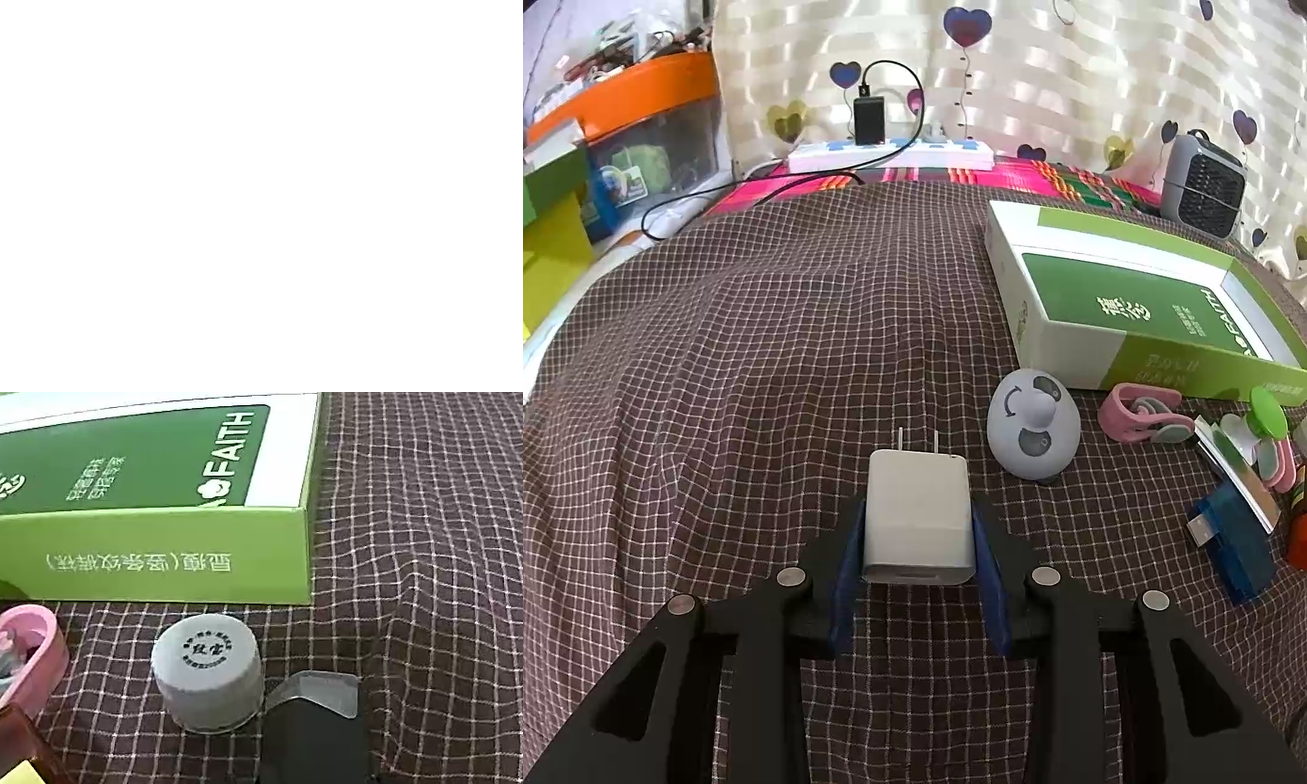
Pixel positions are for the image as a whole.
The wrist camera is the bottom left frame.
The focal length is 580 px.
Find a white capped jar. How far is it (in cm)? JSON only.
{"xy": [208, 674], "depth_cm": 13.4}
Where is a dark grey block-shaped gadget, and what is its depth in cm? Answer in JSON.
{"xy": [312, 730], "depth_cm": 11.6}
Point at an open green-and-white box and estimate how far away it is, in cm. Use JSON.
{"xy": [136, 570], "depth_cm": 16.3}
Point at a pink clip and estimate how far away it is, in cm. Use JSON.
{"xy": [5, 665], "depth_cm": 15.0}
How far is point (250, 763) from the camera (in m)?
0.139
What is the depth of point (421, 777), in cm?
13.0
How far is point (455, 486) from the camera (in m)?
0.211
